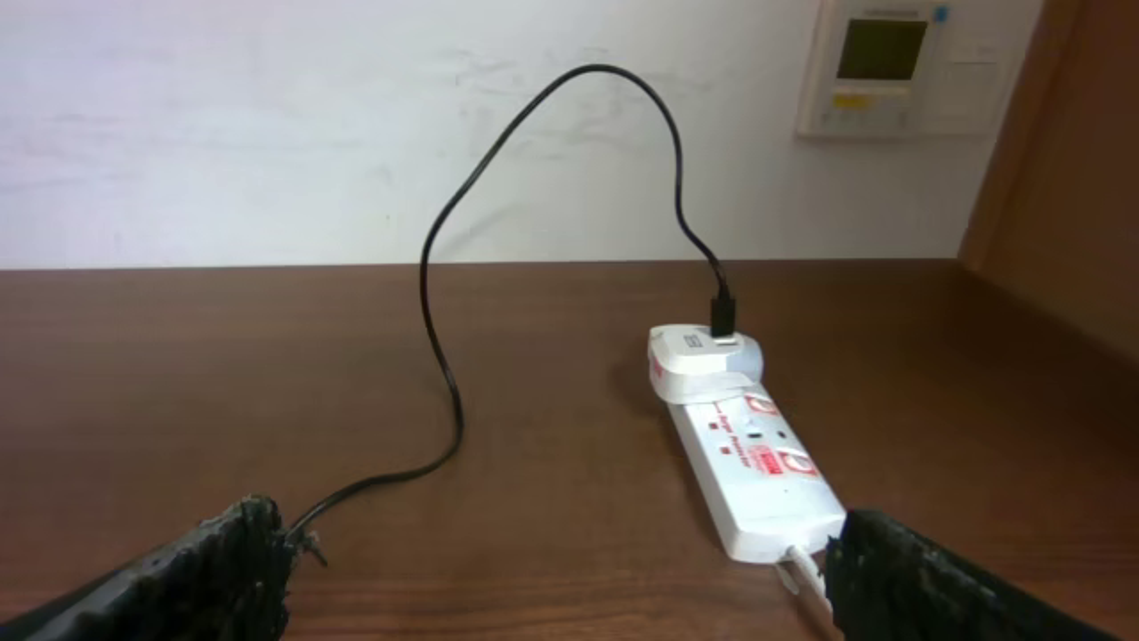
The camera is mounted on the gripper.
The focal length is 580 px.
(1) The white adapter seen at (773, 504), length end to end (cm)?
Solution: approximately 15.0 cm
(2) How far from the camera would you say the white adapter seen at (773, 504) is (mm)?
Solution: approximately 296 mm
